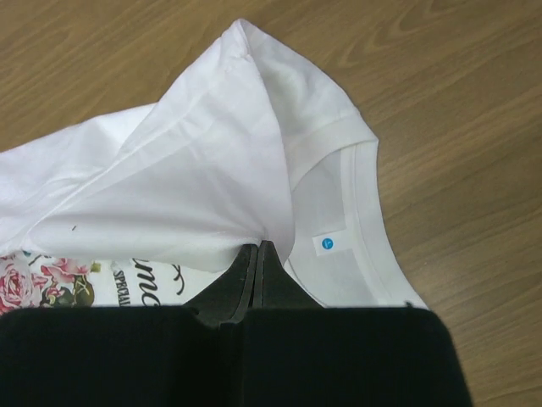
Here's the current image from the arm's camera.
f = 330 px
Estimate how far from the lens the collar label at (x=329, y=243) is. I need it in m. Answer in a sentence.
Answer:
The camera is 0.263 m from the collar label at (x=329, y=243).
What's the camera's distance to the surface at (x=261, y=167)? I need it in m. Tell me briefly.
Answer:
Roughly 0.217 m from the viewpoint.
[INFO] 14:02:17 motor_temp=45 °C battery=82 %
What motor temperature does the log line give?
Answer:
45 °C
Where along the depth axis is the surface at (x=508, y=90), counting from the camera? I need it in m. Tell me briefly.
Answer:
Somewhere near 0.241 m.
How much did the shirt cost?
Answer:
The photo doesn't show what the shirt cost, so I can't tell.
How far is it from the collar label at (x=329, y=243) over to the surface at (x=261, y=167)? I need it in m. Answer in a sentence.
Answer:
They're about 0.088 m apart.
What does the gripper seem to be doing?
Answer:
It seems to be folding or unfolding a piece of clothing by handling its fabric.
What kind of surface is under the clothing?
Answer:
It is a brown surface with a wood-grain pattern.
